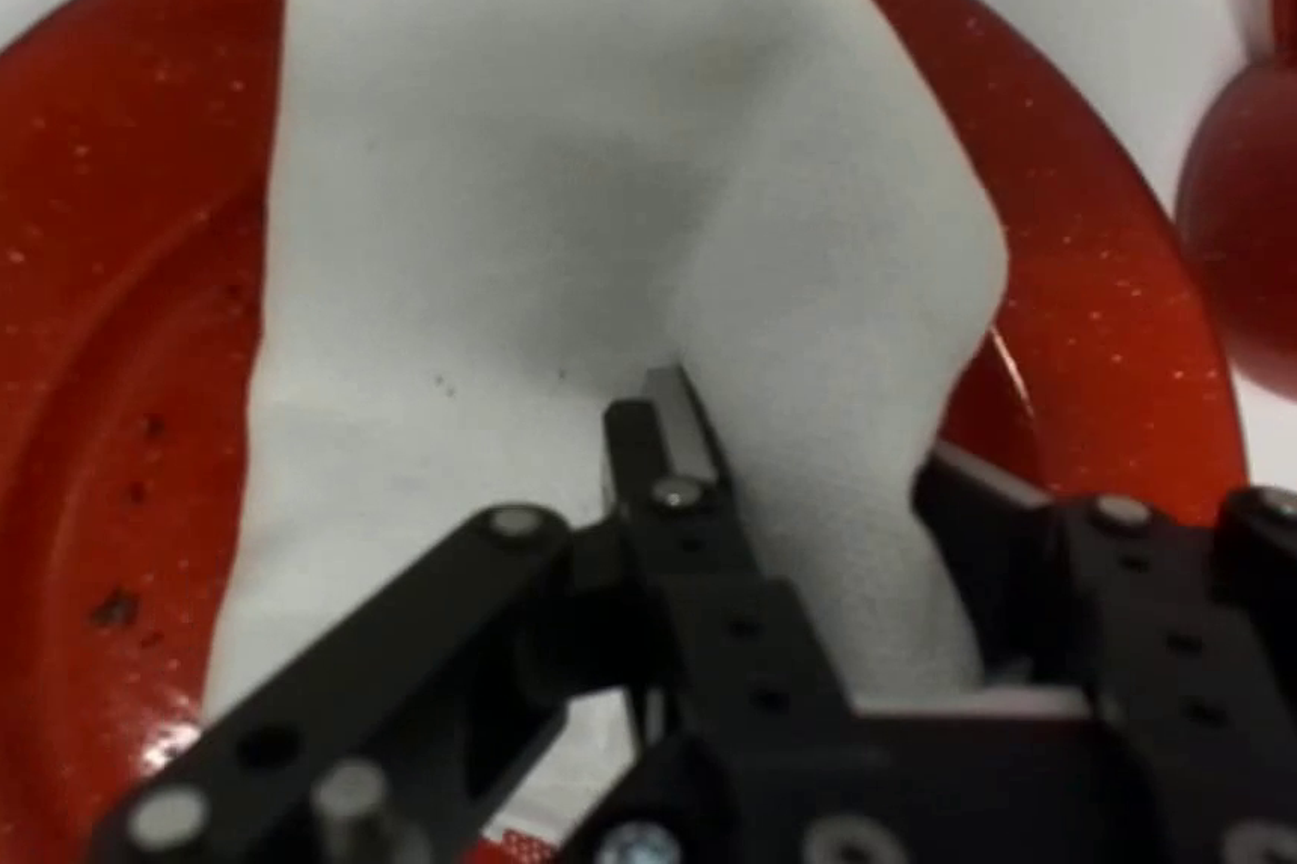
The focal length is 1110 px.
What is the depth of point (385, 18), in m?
0.163
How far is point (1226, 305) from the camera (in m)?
0.218
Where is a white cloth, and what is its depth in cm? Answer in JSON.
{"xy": [628, 175], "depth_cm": 16.2}
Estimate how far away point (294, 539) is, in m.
0.174
